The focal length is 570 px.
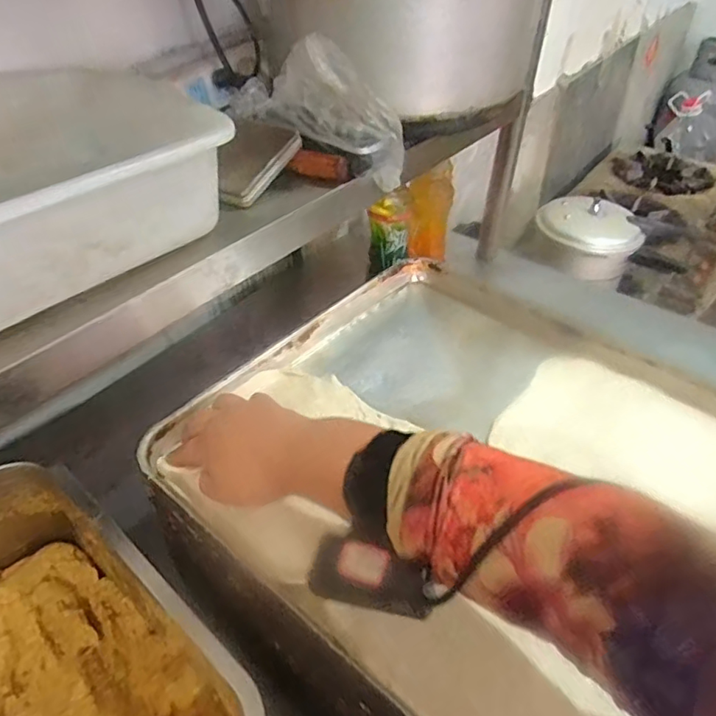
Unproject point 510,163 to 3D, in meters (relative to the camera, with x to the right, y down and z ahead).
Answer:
(0.248, -0.315, 0.928)

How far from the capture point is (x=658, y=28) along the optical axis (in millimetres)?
2280

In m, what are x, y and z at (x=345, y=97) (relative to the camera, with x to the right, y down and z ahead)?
(-0.012, -0.254, 0.557)

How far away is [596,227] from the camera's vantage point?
156.2cm

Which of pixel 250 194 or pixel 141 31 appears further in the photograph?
pixel 141 31

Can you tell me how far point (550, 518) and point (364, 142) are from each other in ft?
1.427

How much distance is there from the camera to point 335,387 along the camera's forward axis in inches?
21.12

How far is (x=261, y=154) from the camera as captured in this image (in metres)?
0.574

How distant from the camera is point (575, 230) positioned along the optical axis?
5.148 feet

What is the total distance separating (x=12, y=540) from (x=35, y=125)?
1.329ft

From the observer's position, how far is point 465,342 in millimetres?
600

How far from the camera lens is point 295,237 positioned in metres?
0.561

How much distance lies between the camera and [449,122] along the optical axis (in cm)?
64.0

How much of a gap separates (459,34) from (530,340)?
32.5cm

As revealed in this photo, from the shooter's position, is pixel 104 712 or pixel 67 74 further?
pixel 67 74

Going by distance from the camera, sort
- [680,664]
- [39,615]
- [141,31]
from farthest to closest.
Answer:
1. [141,31]
2. [39,615]
3. [680,664]

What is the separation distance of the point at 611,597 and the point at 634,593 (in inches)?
0.43

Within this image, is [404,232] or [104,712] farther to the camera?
[404,232]

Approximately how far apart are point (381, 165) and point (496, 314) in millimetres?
203

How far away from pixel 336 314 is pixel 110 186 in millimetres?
261

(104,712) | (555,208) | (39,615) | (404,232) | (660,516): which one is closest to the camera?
(660,516)

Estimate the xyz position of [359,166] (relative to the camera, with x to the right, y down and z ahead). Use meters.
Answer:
(0.001, -0.196, 0.584)

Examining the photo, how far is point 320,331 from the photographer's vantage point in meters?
0.579
